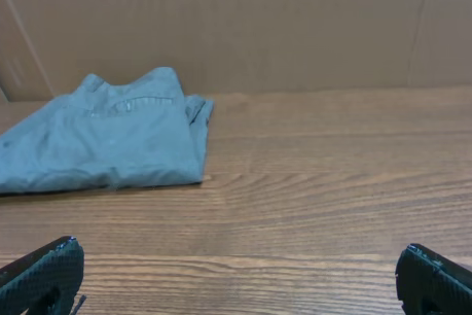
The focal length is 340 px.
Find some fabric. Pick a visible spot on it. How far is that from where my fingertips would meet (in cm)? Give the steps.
Where the fingertips would meet: pixel (239, 257), depth ≈ 9.5 cm
Fabric: pixel (114, 137), depth ≈ 43.7 cm
Ahead = object depth - fingertip depth = 43.7 - 9.5 = 34.2 cm
Right of the fingertips ≈ -16.6 cm
Down from the fingertips ≈ -3.6 cm
Distance = sqrt(ahead^2 + right^2 + down^2) = sqrt(34.2^2 + (-16.6)^2 + (-3.6)^2) = 38.2 cm
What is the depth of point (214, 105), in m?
0.574
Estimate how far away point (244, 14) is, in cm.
53.5
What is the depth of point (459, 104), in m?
0.518
